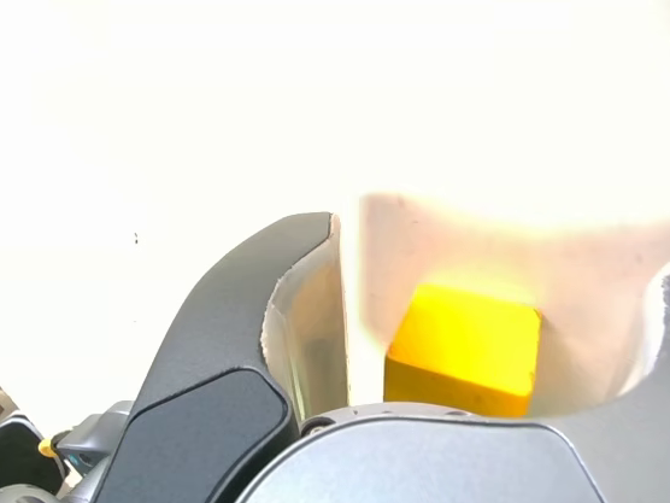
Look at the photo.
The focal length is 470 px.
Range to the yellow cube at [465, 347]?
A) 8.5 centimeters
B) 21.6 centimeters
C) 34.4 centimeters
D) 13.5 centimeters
D
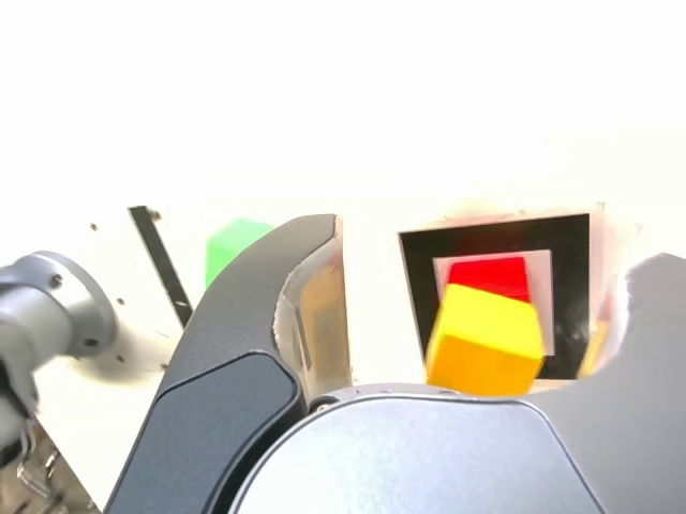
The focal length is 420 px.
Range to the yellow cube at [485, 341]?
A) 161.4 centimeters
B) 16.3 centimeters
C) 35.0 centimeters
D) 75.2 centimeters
B
